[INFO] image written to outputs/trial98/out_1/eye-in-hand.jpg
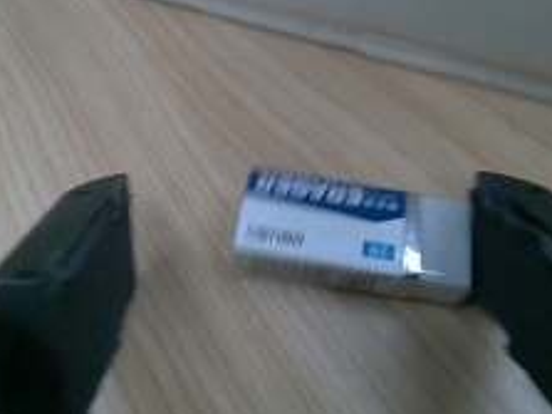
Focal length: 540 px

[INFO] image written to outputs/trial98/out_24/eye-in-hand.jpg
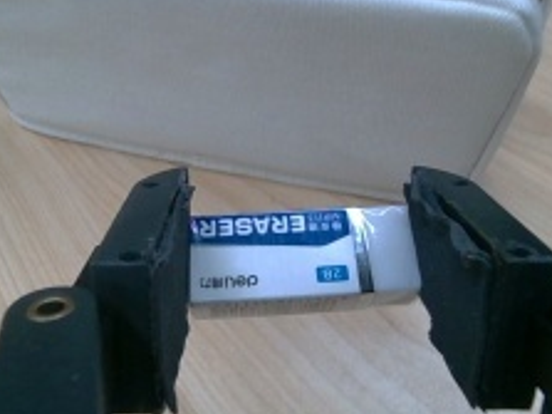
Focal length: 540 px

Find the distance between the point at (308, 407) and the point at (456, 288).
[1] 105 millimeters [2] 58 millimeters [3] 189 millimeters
1

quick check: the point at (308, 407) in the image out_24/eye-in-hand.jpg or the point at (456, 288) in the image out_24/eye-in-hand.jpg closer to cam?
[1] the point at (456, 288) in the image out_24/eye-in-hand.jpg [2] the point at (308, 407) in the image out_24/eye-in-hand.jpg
1

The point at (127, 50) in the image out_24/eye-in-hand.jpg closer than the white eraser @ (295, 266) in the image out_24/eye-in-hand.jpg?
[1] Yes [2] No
2

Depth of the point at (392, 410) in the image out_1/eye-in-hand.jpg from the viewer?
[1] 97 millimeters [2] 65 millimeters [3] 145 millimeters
1

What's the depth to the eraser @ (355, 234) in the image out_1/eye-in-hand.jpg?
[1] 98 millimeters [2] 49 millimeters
1

